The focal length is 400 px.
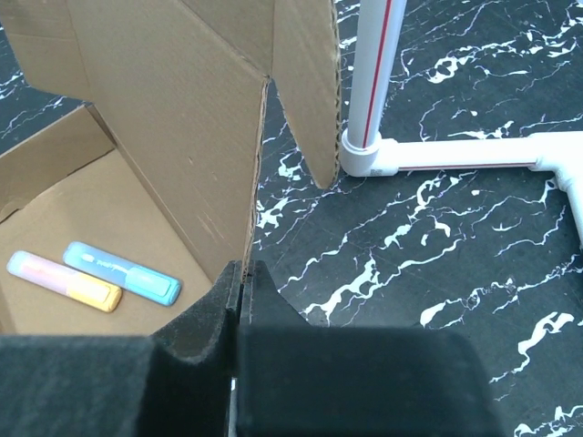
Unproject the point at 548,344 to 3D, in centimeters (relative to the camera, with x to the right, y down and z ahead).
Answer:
(19.6, 9.6, 31.1)

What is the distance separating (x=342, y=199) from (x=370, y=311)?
10.6 cm

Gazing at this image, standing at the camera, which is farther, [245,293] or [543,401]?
[543,401]

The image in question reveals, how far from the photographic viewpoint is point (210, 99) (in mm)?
158

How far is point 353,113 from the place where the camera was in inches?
11.84

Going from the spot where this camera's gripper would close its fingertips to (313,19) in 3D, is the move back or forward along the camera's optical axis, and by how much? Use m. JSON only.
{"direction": "back", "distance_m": 0.058}

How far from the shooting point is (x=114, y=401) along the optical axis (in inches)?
1.14

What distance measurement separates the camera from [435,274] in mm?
338

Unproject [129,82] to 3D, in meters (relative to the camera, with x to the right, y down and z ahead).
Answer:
(-0.098, -0.082, 0.232)

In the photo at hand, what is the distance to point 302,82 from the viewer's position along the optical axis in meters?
0.103

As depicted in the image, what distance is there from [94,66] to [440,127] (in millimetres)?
316

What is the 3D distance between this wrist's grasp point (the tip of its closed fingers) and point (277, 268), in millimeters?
202

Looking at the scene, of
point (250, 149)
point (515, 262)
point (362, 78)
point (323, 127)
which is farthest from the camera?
point (515, 262)

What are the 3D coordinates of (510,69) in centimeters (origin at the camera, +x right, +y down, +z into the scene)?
(22.8, -15.5, 42.6)

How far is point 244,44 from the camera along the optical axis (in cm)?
12.4

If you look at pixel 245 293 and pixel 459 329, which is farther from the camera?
pixel 459 329

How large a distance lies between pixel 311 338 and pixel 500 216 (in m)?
0.371

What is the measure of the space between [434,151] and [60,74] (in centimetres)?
32.6

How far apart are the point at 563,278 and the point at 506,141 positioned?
0.123 meters

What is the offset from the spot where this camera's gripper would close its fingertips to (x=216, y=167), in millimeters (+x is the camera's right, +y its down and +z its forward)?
(-18, -43, 35)

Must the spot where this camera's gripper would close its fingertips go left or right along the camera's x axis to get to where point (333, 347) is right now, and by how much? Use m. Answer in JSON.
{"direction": "right", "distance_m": 0.021}

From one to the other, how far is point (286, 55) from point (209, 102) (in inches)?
2.45

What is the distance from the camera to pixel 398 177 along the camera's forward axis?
37.9cm

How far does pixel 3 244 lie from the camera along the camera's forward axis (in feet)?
1.206

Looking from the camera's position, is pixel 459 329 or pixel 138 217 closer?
pixel 459 329

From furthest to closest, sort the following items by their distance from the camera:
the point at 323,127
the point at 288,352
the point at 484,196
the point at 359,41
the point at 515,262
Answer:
the point at 484,196
the point at 515,262
the point at 359,41
the point at 323,127
the point at 288,352

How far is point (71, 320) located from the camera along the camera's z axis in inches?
13.12
